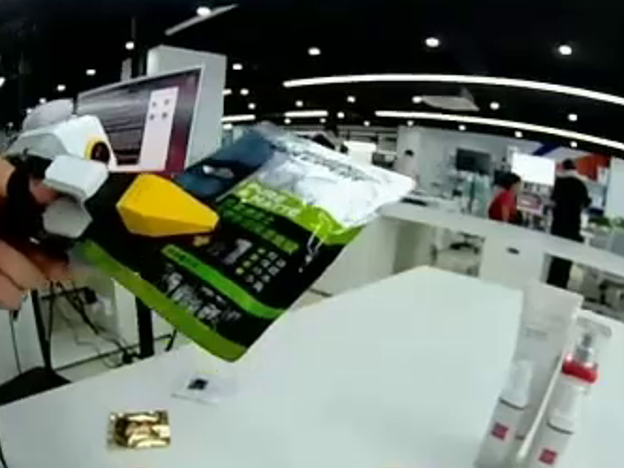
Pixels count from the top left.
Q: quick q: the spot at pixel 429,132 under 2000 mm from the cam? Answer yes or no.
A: no
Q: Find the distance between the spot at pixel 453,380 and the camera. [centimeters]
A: Close to 50.1 cm.
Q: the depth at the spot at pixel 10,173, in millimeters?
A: Roughly 184 mm from the viewpoint.
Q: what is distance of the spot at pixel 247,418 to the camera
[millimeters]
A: The spot at pixel 247,418 sits about 382 mm away.
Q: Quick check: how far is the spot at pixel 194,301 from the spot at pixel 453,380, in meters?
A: ~0.456 m
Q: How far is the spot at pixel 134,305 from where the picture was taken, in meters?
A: That's 1.944 m.
